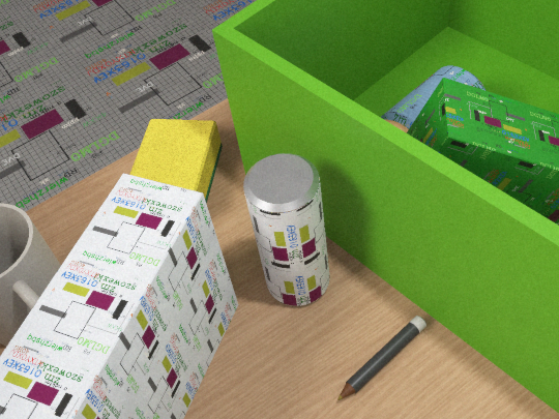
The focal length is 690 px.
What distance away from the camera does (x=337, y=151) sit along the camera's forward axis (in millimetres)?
493

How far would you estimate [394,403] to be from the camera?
19.86 inches

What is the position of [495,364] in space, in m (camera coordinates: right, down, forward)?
(0.161, 0.116, 0.514)

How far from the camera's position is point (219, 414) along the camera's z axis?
1.689ft

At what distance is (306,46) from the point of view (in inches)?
23.51

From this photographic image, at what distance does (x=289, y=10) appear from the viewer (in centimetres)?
55.6

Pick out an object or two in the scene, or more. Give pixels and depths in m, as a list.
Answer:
- marker (383,357): 0.516 m
- box (515,148): 0.498 m

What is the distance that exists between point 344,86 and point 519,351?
0.311 metres

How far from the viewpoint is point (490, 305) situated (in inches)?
18.37

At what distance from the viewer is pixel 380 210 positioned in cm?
50.0

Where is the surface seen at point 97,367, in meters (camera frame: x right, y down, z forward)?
(-0.101, 0.088, 0.383)

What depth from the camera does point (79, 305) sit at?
16.14 inches

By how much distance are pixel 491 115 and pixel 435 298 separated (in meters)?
0.143

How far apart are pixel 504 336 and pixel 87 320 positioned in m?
0.280
